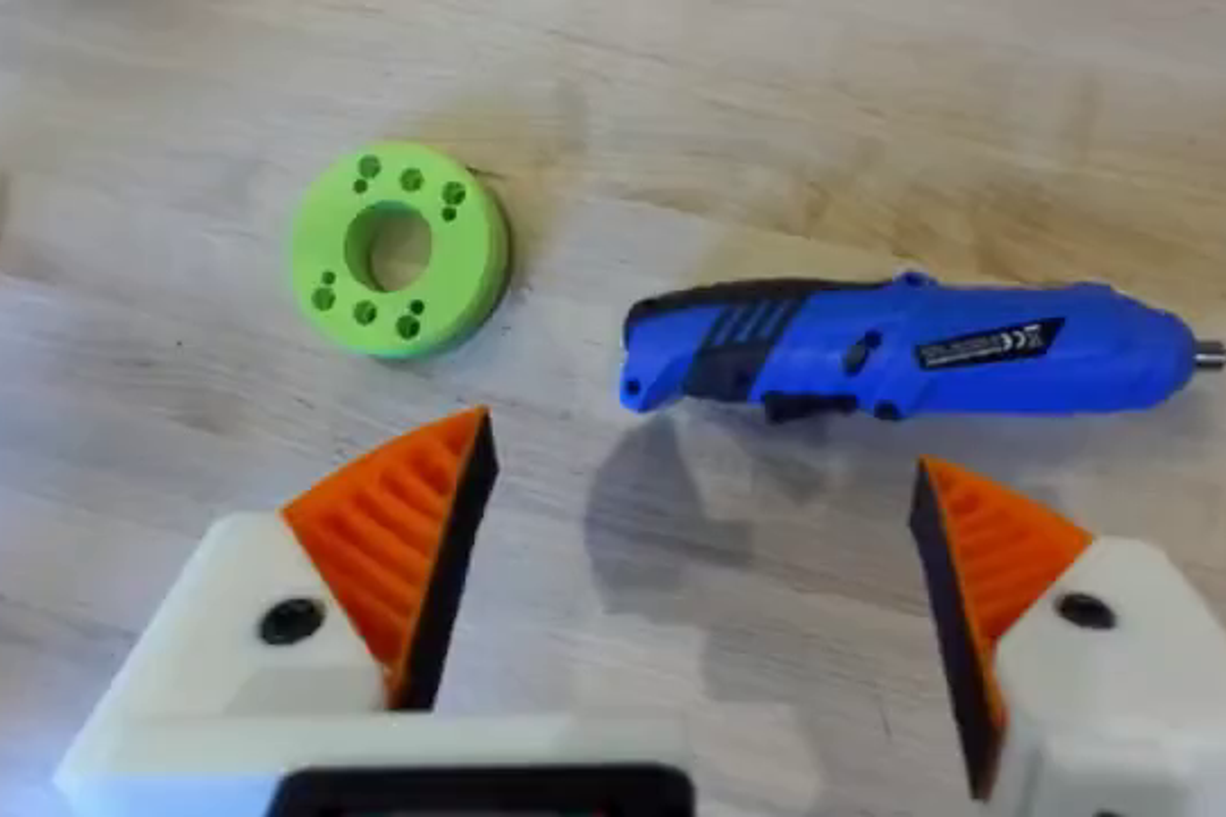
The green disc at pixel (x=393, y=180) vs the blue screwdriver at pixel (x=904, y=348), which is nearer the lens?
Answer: the blue screwdriver
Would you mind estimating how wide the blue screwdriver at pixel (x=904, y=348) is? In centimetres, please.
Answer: 4.7 cm
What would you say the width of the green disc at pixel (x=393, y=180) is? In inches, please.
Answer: 3.5 in
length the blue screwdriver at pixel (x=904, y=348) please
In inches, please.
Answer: 7.9 in
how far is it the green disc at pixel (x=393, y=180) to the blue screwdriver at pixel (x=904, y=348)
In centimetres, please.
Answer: 21.4 cm
